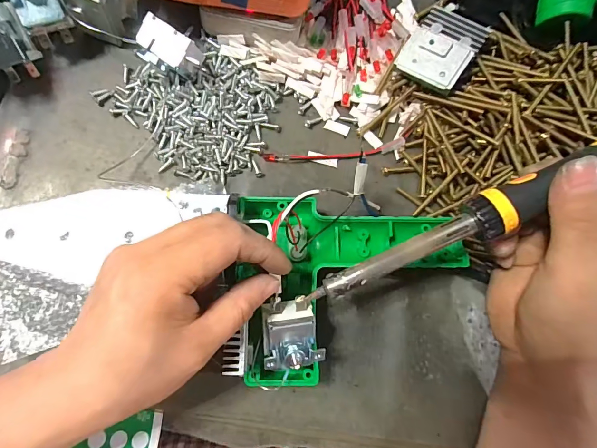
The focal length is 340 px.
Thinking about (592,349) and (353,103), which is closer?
(592,349)

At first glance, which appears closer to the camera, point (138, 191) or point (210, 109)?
point (138, 191)

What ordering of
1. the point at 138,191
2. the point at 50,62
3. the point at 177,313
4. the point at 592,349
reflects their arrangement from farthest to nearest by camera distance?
the point at 50,62 > the point at 138,191 > the point at 592,349 > the point at 177,313

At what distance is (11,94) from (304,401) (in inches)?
11.92

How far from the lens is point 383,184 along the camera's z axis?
267 mm

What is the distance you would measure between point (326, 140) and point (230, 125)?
7.4 cm

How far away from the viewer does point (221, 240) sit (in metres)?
0.15

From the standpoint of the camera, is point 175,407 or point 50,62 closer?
point 175,407

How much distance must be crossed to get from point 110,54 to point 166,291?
0.21 m

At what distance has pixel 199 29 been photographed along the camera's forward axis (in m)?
0.26

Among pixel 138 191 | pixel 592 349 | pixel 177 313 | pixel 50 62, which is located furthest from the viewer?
pixel 50 62

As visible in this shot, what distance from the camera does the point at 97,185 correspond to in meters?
0.24

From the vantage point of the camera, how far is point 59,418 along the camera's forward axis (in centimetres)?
14.0

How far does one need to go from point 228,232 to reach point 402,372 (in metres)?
0.17

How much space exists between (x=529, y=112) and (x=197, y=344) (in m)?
0.26

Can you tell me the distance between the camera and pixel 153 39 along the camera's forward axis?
0.740 feet

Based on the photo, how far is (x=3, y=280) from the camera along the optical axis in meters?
0.20

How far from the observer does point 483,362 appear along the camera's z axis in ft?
0.84

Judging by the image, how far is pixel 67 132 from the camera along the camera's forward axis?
239 millimetres

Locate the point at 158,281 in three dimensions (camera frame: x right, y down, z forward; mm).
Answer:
(-59, 24, 141)

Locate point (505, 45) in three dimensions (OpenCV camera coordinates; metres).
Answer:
(0.151, -0.131, 0.261)

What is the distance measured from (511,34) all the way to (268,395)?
32.0 cm

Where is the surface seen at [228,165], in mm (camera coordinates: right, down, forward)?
(-52, -43, 249)
